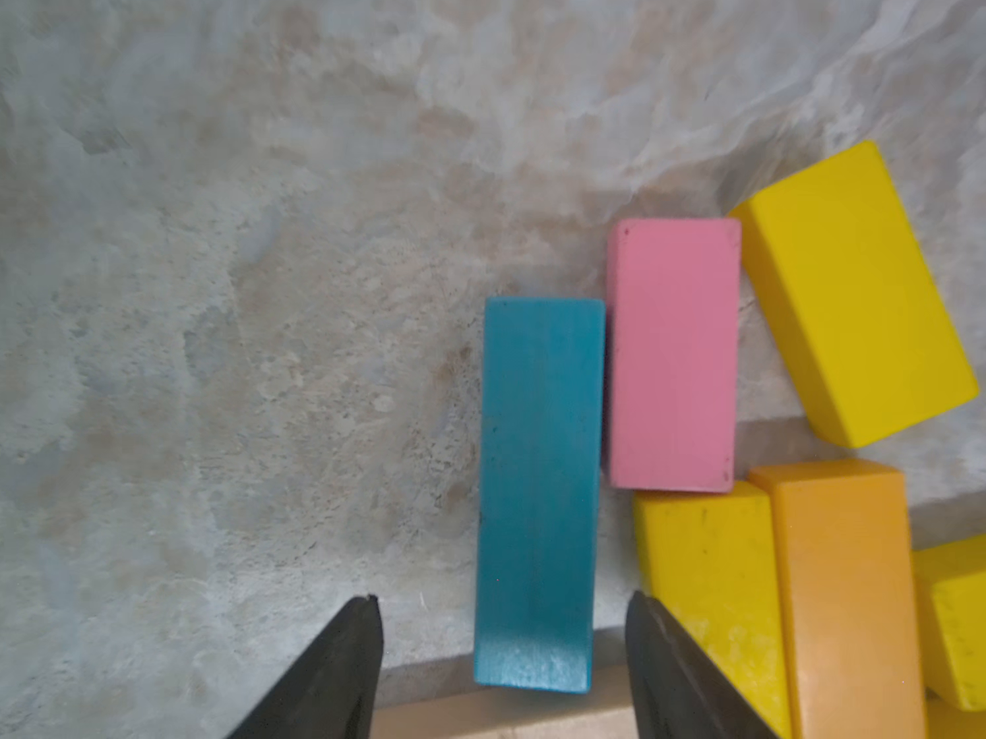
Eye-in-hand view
> what correction lines the end effector up with the teal block near <538, 495>? horizontal and vertical
I need it in mm.
8 mm to the right, 14 mm up.
> Along the tool's pointing axis, how far past the tip is the teal block near <538, 495> (mm)?
About 19 mm.
